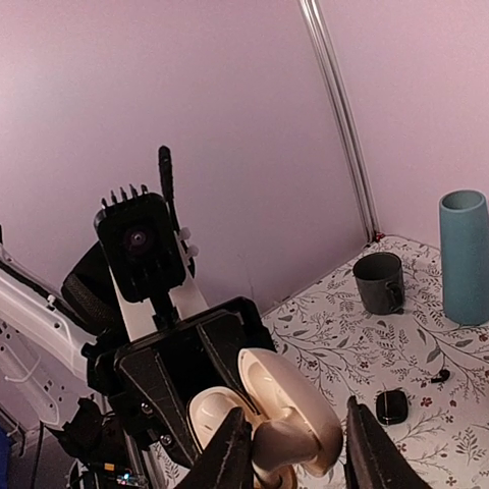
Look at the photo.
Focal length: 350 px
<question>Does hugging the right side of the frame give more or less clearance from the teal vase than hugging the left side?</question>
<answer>less</answer>
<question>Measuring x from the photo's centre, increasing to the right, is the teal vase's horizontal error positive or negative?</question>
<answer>positive</answer>
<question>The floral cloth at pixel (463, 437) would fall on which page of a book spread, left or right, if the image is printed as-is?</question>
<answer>right</answer>
